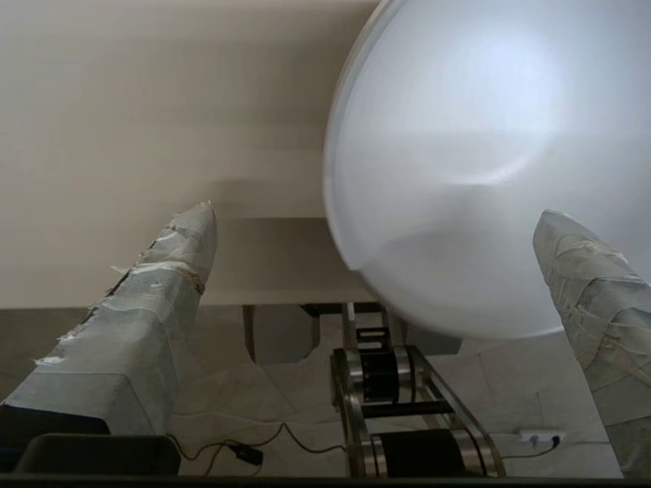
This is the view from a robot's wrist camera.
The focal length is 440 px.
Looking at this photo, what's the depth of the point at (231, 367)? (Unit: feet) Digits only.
5

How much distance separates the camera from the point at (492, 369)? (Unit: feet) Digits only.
5

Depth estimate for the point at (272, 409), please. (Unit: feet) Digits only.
5

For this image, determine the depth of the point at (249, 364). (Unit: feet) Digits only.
5

